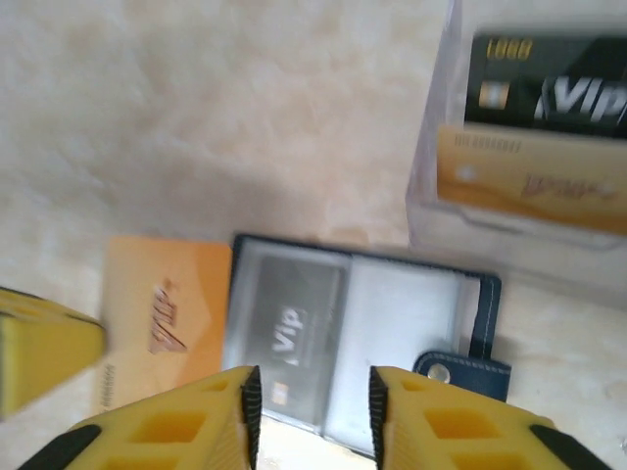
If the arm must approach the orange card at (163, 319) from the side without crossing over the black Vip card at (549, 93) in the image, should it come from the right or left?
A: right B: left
B
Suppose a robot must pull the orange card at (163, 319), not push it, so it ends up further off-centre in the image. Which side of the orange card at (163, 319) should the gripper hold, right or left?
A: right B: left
B
